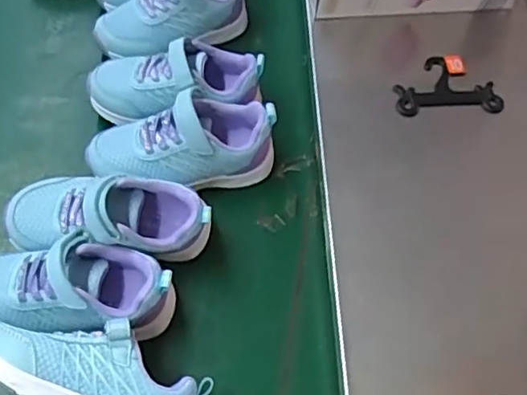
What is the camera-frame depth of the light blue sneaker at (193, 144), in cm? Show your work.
Opposite edges: (91, 138), (273, 165)
Physical size across the line of sight ≈ 16.3 cm
Size in the image = √((273 − 91)² + (165 − 138)²) = 184 px
Focal length ≈ 600 px
Distance from the camera = focal length × physical size ÷ size in the image = 600 × 16.3 ÷ 184 = 53.2 cm
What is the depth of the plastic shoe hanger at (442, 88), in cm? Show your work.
Opposite edges: (392, 88), (493, 83)
Physical size across the line of sight ≈ 9.9 cm
Size in the image = √((493 − 392)² + (88 − 83)²) = 101 px
Distance from the camera = focal length × physical size ÷ size in the image = 600 × 9.9 ÷ 101 = 58.8 cm
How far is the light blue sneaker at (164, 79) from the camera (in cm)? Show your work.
Opposite edges: (87, 91), (265, 61)
Physical size across the line of sight ≈ 16.9 cm
Size in the image = √((265 − 87)² + (91 − 61)²) = 181 px
Distance from the camera = focal length × physical size ÷ size in the image = 600 × 16.9 ÷ 181 = 56.0 cm
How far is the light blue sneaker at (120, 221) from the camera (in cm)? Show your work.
Opposite edges: (6, 208), (211, 225)
Physical size across the line of sight ≈ 16.5 cm
Size in the image = √((211 − 6)² + (225 − 208)²) = 206 px
Distance from the camera = focal length × physical size ÷ size in the image = 600 × 16.5 ÷ 206 = 48.1 cm
